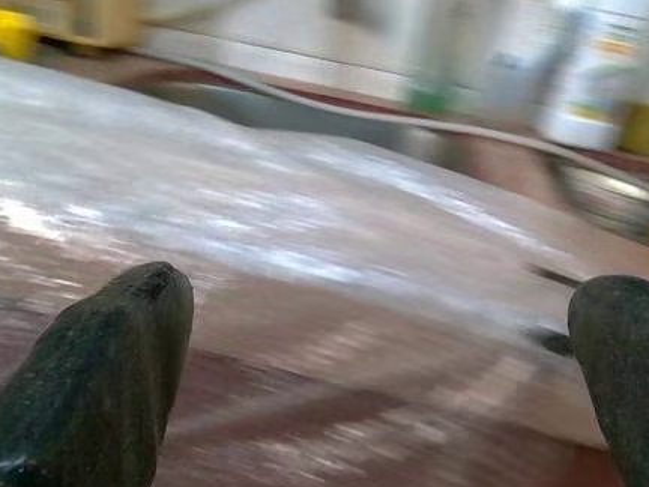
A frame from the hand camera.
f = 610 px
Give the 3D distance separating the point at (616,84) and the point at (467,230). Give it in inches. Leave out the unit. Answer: 17.7
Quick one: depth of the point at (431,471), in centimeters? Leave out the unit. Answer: 34.7
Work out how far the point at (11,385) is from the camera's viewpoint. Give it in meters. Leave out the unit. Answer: 0.064
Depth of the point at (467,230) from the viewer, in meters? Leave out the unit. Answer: 0.378
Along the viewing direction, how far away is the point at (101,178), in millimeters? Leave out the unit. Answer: 352
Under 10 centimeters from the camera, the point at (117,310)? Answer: yep
